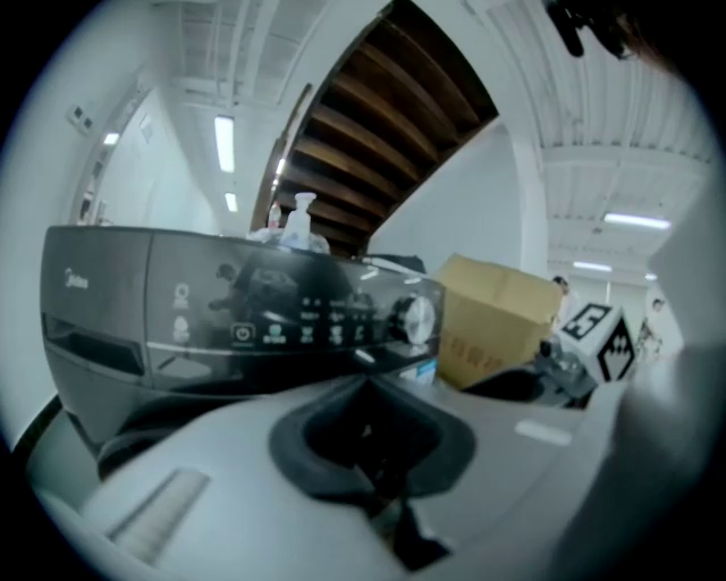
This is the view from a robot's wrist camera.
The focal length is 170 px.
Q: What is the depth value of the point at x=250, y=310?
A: Roughly 0.12 meters from the viewpoint.
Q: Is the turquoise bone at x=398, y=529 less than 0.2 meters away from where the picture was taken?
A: This photo doesn't show any turquoise bone.
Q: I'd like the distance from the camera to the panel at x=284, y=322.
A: About 0.13 meters.
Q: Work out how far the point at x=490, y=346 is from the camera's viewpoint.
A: The camera is 0.57 meters from the point at x=490, y=346.
